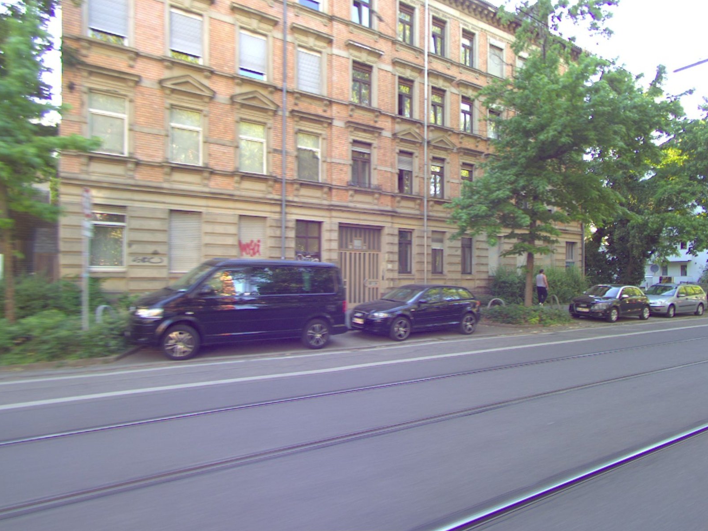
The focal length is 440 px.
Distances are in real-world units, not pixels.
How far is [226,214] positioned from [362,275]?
7.56 meters

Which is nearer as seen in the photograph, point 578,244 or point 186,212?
point 186,212

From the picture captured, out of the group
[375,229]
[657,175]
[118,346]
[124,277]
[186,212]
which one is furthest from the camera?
[657,175]

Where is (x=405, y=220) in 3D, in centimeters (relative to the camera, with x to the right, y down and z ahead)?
(239, -200, 2031)

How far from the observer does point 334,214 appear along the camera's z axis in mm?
18145

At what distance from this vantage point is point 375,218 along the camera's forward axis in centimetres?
1921

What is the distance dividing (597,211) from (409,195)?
8.05 meters

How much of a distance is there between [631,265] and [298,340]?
2830 centimetres

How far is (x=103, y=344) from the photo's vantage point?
8398 millimetres

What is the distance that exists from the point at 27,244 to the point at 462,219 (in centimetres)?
1528

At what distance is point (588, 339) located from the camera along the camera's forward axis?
1028 centimetres

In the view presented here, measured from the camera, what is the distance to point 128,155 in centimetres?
1400

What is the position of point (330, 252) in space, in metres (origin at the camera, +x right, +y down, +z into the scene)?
(-0.97, -0.50, 18.03)

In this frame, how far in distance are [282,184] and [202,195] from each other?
3066 mm

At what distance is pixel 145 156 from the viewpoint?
1449 centimetres

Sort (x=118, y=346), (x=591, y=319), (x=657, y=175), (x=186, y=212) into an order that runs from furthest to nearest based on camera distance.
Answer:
(x=657, y=175) → (x=591, y=319) → (x=186, y=212) → (x=118, y=346)

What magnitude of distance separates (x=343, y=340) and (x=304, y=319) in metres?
1.29

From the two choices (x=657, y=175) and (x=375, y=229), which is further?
(x=657, y=175)

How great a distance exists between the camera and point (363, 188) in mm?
18827

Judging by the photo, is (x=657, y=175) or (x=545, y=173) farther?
(x=657, y=175)

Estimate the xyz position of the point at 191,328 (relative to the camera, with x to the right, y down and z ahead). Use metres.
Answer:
(-3.25, 1.20, 8.76)

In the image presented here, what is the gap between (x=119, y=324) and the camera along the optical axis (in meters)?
9.45

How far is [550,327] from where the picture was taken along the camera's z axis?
1395 centimetres
